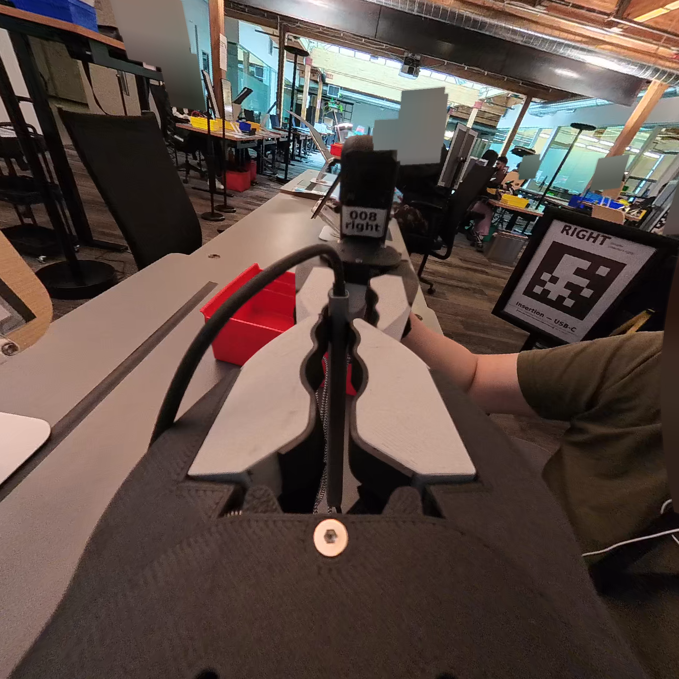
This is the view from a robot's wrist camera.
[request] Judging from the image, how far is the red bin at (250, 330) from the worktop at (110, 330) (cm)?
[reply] 27.7 cm.
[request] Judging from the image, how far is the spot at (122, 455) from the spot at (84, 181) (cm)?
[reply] 443.7 cm.
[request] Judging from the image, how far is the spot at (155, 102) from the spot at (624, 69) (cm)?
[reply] 666.9 cm.
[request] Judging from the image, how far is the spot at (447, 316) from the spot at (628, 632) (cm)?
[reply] 225.9 cm.
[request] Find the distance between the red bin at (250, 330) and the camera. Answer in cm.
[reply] 43.0 cm.
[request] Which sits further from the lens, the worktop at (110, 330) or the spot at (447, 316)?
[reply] The spot at (447, 316).
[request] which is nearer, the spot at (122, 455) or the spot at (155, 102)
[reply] The spot at (122, 455).
